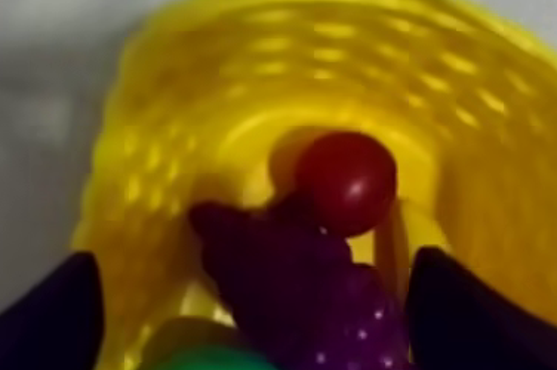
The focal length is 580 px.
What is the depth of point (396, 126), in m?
0.287
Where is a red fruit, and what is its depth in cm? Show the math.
Location: (345, 179)
Opposite edges: (298, 158), (390, 204)
Size in the image = sqrt((390 - 298)^2 + (204 - 158)^2) = 103 px
Physical size: about 4.9 cm
Depth = focal length * physical size / size in the image = 580 * 4.9 / 103 = 27.6 cm
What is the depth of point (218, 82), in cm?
25.4
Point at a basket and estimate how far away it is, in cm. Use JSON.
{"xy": [486, 108], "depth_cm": 23.8}
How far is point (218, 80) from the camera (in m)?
0.252
